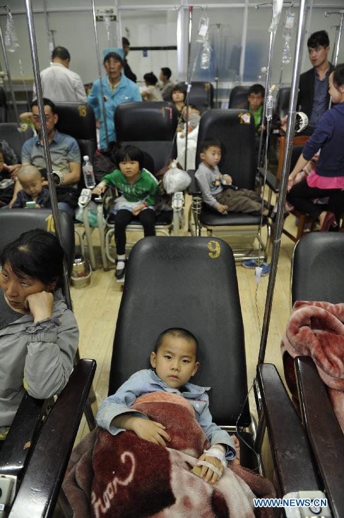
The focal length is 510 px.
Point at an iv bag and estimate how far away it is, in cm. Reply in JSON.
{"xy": [10, 34], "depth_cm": 309.4}
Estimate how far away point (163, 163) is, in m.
2.887
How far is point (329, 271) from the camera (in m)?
1.709
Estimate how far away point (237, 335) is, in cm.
167.0
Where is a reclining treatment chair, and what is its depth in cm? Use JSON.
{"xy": [214, 337], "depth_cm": 167.4}
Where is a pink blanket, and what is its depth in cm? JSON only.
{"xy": [158, 473], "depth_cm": 135.9}
